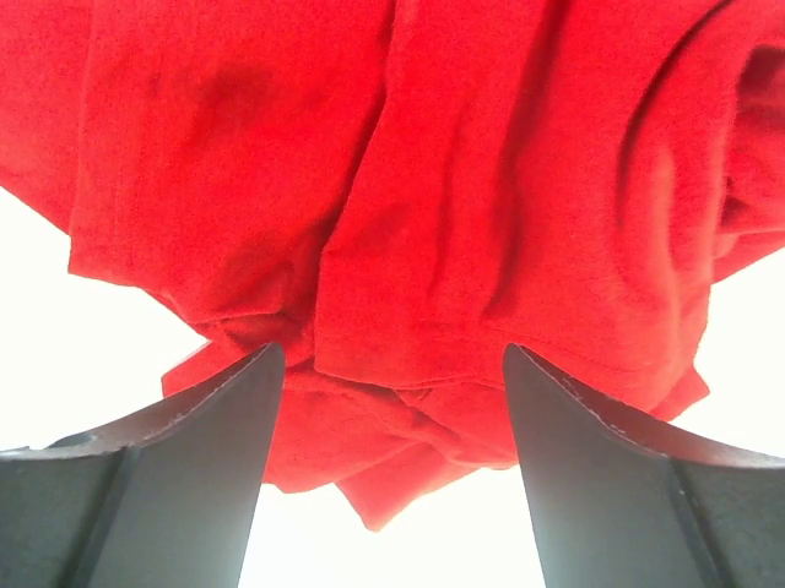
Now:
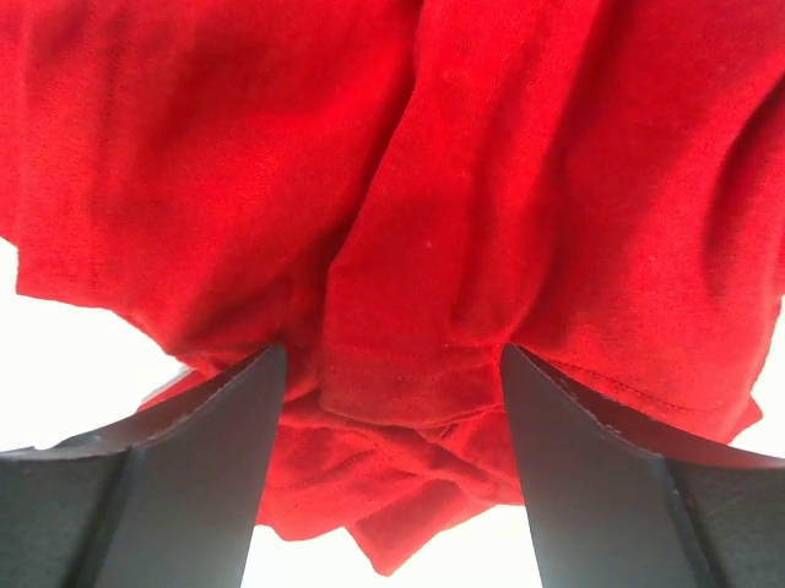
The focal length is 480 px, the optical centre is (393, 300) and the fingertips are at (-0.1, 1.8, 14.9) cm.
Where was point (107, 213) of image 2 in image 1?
[143, 208]
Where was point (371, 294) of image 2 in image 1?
[356, 274]
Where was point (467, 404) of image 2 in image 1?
[441, 371]
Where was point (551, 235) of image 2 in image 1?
[506, 225]
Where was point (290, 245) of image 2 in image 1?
[289, 232]
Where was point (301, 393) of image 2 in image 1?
[299, 360]
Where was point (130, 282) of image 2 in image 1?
[159, 265]
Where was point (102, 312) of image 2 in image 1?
[135, 290]
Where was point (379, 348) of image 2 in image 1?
[364, 321]
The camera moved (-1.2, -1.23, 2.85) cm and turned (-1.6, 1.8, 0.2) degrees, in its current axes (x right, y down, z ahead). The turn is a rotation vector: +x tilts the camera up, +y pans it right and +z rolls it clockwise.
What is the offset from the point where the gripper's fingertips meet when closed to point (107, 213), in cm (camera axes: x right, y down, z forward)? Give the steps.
In image 1: (143, 208)
Lens distortion: small
Without the rotation = (143, 208) rotated by (1.6, -1.8, -0.2) degrees = (122, 193)
Shift in y = 193 - 213 = -20 px
Pixels from centre = 193 - 300 = -107 px
Depth = (focal length * move down - pixels from centre * move ahead) / shift = (480 * (-1.23) - (-107) * 2.85) / (-20) = (-590.4 - (-304.95)) / (-20) = -285.45 / (-20) = 14.3 cm
Right of the camera = (x - centre x) * depth / focal length = (107 - 393) * 14.3 / 480 = -8.5 cm
Down from the camera = (y - centre y) * depth / focal length = (213 - 300) * 14.3 / 480 = -2.6 cm
Offset = (right, down, depth) - fingertips = (-8.5, -2.6, 14.3) - (-0.1, 1.8, 14.9) = (-8.4, -4.4, -0.6) cm
Is that point where the fingertips would close? no
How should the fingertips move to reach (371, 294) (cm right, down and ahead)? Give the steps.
In image 1: (356, 274)
Lens distortion: small
Without the rotation = (356, 274) rotated by (1.6, -1.8, -0.2) degrees = (341, 261)
Shift in y = 261 - 294 = -33 px
Pixels from centre = 261 - 300 = -39 px
Depth = (focal length * move down - pixels from centre * move ahead) / shift = (480 * (-1.23) - (-39) * 2.85) / (-33) = (-590.4 - (-111.15)) / (-33) = -479.25 / (-33) = 14.5 cm
Right of the camera = (x - centre x) * depth / focal length = (371 - 393) * 14.5 / 480 = -0.7 cm
Down from the camera = (y - centre y) * depth / focal length = (294 - 300) * 14.5 / 480 = -0.2 cm
Offset = (right, down, depth) - fingertips = (-0.7, -0.2, 14.5) - (-0.1, 1.8, 14.9) = (-0.6, -2.0, -0.4) cm
Is that point where the fingertips would close? maybe
